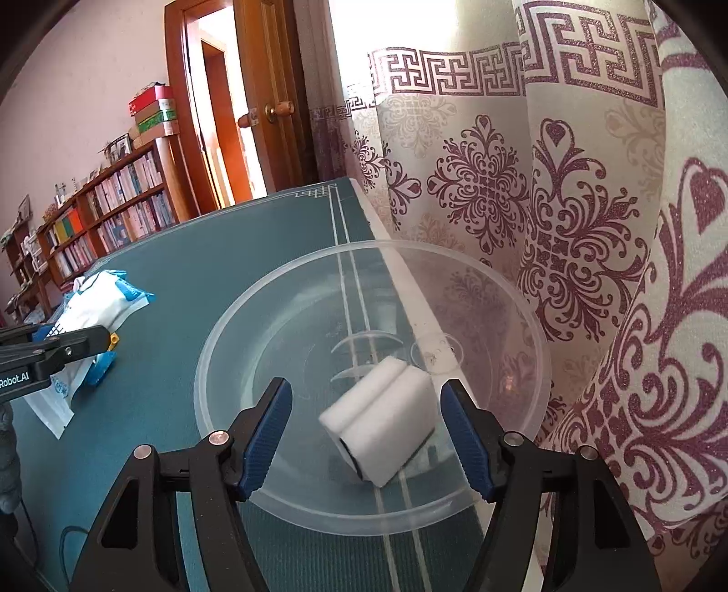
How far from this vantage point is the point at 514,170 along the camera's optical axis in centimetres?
19.5

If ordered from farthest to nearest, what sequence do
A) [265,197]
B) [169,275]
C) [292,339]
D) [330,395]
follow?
[265,197]
[169,275]
[292,339]
[330,395]

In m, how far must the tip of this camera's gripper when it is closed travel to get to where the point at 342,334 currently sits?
0.09

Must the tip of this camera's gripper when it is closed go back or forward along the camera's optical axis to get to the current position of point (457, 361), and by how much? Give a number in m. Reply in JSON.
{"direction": "forward", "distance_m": 0.054}

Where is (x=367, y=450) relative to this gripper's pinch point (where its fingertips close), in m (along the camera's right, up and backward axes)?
(0.000, -0.022, 0.023)

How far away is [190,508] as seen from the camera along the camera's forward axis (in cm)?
11.5

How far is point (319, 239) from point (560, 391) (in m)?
0.31

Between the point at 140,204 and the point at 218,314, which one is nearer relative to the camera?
the point at 218,314

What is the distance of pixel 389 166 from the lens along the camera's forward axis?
24.8 cm

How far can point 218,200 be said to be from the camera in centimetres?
143.8

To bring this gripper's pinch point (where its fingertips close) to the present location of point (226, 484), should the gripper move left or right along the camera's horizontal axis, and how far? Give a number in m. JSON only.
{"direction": "left", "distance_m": 0.037}

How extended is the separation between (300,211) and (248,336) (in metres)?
0.30

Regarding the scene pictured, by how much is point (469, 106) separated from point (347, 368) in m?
0.26

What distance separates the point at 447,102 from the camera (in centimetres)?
21.0

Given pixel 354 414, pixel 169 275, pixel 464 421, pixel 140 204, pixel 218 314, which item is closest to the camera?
pixel 464 421

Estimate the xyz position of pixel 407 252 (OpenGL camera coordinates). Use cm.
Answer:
(3.9, 5.1, -24.6)

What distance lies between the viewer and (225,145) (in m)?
1.95

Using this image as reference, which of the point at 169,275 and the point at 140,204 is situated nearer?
the point at 169,275

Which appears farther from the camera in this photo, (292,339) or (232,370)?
(292,339)

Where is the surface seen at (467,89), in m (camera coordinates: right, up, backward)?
(0.099, 0.209, -0.192)

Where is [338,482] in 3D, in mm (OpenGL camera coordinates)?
(-14, -94, -131)

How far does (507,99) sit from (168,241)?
627 millimetres

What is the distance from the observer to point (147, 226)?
49.91 inches

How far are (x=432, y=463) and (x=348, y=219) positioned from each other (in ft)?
1.10

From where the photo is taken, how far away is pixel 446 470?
0.13m

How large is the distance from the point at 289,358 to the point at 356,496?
0.372 ft

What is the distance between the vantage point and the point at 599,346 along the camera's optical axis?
0.424 ft
